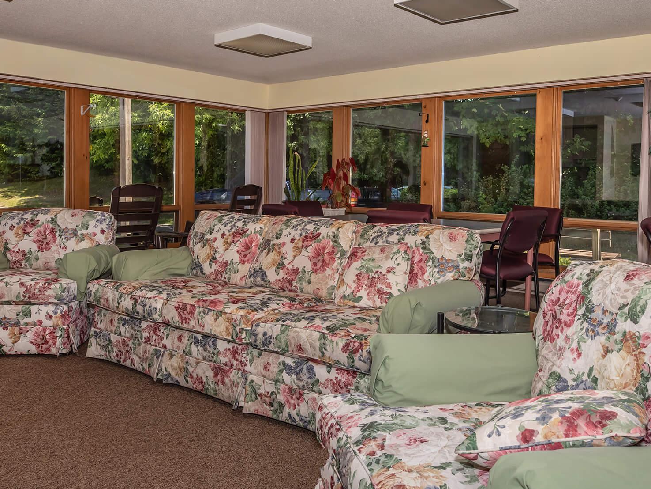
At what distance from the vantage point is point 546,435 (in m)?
1.24

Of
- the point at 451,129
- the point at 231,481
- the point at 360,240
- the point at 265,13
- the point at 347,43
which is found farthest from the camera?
the point at 451,129

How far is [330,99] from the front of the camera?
795cm

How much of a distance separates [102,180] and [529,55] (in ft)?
15.8

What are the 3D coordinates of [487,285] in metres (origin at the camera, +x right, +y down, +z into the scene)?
(1.29, 0.32, 4.86)

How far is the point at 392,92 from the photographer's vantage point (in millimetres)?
7307

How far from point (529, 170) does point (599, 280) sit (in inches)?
195

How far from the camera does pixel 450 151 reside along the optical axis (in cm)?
712

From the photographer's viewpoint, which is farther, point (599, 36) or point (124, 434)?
point (599, 36)

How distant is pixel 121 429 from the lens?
2.88 meters

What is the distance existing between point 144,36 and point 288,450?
447 cm

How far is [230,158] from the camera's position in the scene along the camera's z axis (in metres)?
8.49

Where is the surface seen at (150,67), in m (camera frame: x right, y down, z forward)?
(-2.03, -2.05, 7.23)

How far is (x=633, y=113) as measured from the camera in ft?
18.8

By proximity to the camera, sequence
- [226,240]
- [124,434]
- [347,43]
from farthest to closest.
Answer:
[347,43], [226,240], [124,434]

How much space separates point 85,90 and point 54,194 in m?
1.18

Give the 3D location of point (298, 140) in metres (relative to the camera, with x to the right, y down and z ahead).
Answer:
(-0.37, -1.44, 8.60)

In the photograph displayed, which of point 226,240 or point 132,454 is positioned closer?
point 132,454

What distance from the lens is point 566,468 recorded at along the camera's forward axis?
107 centimetres

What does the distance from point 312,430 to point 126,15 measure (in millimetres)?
3814

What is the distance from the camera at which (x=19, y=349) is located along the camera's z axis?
13.2ft

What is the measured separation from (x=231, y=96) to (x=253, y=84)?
1.55 ft

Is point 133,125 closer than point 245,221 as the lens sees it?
No
